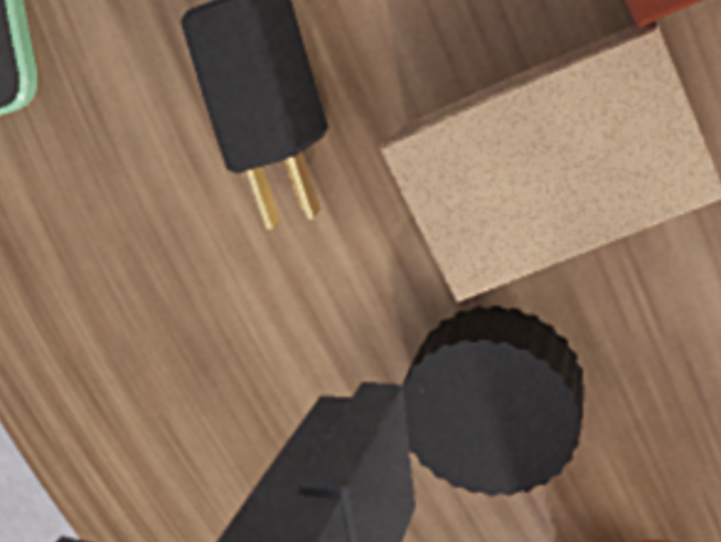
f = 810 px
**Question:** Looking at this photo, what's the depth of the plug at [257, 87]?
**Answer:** 19.8cm.

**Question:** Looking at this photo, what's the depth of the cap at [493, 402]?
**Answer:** 21.9cm.

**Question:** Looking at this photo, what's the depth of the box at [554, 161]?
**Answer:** 18.3cm.

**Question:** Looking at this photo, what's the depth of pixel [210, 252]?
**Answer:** 25.4cm.

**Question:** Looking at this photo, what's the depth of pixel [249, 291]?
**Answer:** 25.5cm.

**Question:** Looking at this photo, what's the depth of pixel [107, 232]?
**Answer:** 26.5cm.

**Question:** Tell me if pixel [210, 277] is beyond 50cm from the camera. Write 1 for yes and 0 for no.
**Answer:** 0

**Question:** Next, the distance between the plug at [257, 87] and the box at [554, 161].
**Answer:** 7.6cm.

